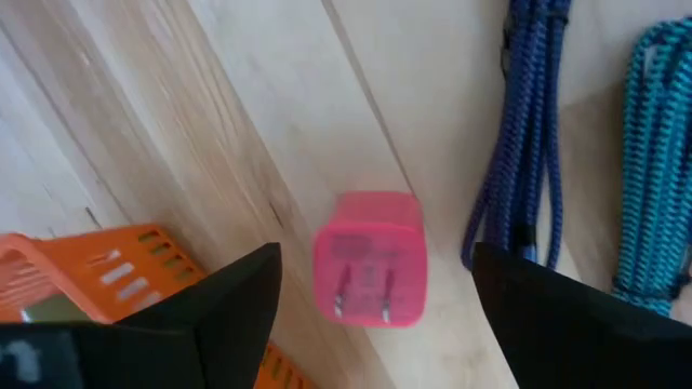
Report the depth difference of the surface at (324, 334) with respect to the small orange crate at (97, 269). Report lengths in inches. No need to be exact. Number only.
2
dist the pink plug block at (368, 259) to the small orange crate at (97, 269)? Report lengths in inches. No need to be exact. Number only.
3
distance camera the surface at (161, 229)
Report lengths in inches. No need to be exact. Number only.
6
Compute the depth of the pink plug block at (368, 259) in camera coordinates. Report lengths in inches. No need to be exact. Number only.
4
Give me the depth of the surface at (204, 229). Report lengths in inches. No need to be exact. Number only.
6
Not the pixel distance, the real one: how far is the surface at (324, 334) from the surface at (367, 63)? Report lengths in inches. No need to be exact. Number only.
5
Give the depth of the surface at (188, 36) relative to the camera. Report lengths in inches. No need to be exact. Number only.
5
